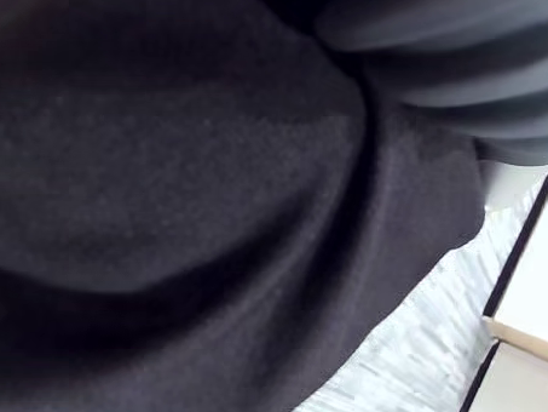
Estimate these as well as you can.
Could you estimate how far the spot at (500, 193) is from the camera? Reply in plain English.
The camera is 9.1 cm from the spot at (500, 193).
Does the spot at (517, 170) appear closer to the camera than the spot at (38, 173) in this picture?
no
Please give distance of the spot at (119, 119) from the spot at (38, 173). Reply in plain English.
Straight line: 1.5 cm.
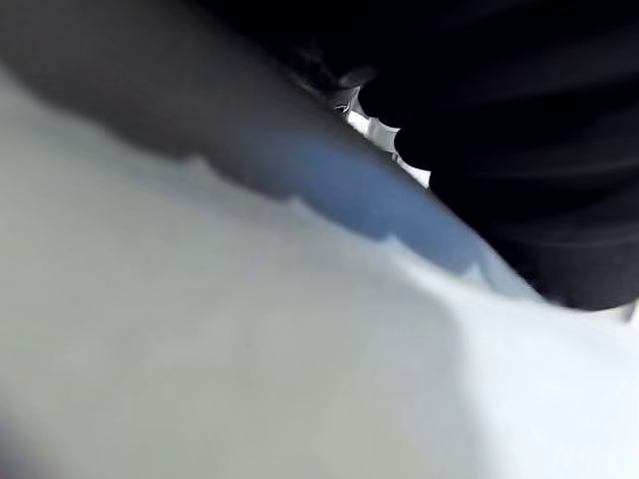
Could you estimate how far the spot at (591, 134) is from the camera? Reply in plain English.
The camera is 6.9 cm from the spot at (591, 134).
Does the spot at (191, 240) appear closer to the camera than the spot at (7, 57) in this picture?
yes
Please give distance of the spot at (591, 134) from the spot at (558, 64). Reply in plain English.
Straight line: 1.6 cm.
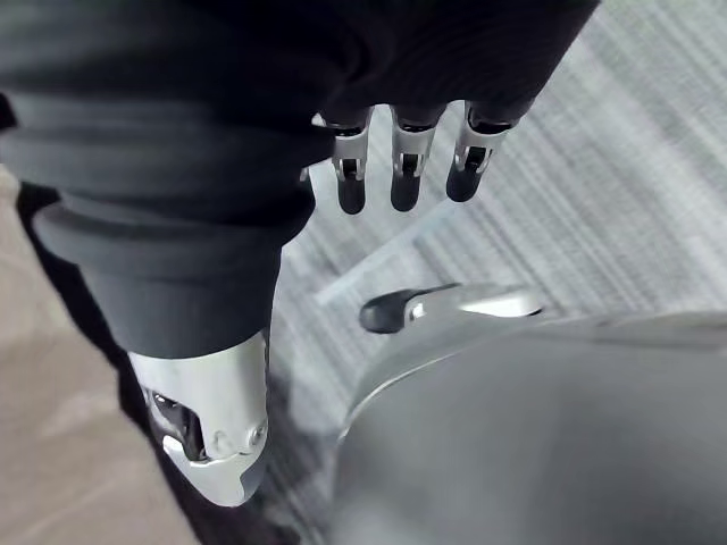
Could you estimate how far the spot at (693, 41) is from the camera? Reply in plain English.
The camera is 58.7 cm from the spot at (693, 41).
Does the spot at (660, 422) appear closer to the camera than the spot at (654, 118) in this picture?
yes
Please give distance of the spot at (461, 416) from the spot at (628, 253). Reply in plain English.
Straight line: 60.9 cm.
